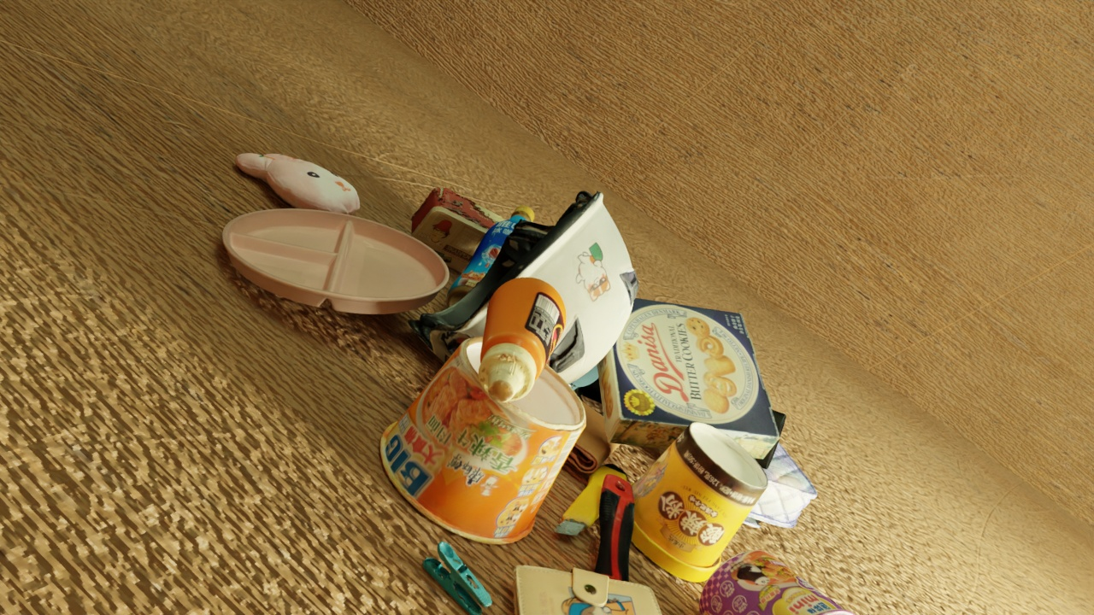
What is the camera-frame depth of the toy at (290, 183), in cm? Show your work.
Opposite edges: (237, 166), (358, 196)
True size across the view ≈ 15.9 cm
Size in the image = √((358 − 237)² + (196 − 166)²) = 125 px
Focal length ≈ 780 px
Distance = focal length × true size / size in the image = 780 × 15.9 / 125 = 99.2 cm
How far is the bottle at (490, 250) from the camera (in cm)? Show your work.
Opposite edges: (529, 207), (447, 302)
True size across the view ≈ 16.4 cm
Size in the image = √((529 − 447)² + (302 − 207)²) = 125 px
Distance = focal length × true size / size in the image = 780 × 16.4 / 125 = 102.3 cm
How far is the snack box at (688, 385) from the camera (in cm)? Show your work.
Opposite edges: (598, 380), (763, 382)
True size across the view ≈ 18.3 cm
Size in the image = √((763 − 598)² + (382 − 380)²) = 165 px
Distance = focal length × true size / size in the image = 780 × 18.3 / 165 = 86.5 cm
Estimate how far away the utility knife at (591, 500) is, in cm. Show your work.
Opposite edges: (616, 467), (565, 535)
True size across the view ≈ 8.2 cm
Size in the image = √((616 − 565)² + (535 − 467)²) = 85 px
Distance = focal length × true size / size in the image = 780 × 8.2 / 85 = 75.2 cm
